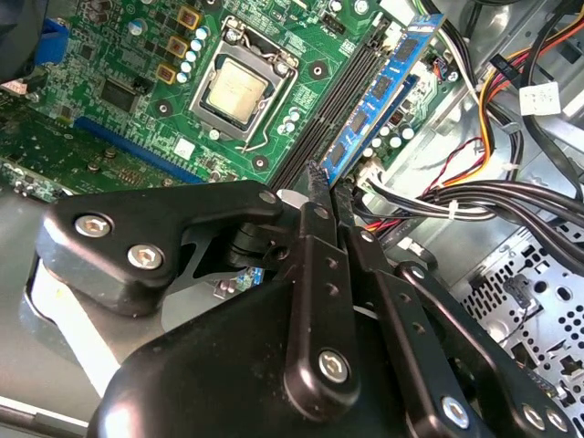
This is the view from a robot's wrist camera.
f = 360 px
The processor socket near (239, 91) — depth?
It's roughly 0.229 m from the lens.

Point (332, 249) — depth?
It's roughly 0.100 m from the lens.

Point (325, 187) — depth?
It's roughly 0.152 m from the lens.

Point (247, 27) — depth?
It's roughly 0.213 m from the lens.

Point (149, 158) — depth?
It's roughly 0.257 m from the lens.

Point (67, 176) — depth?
It's roughly 0.200 m from the lens.

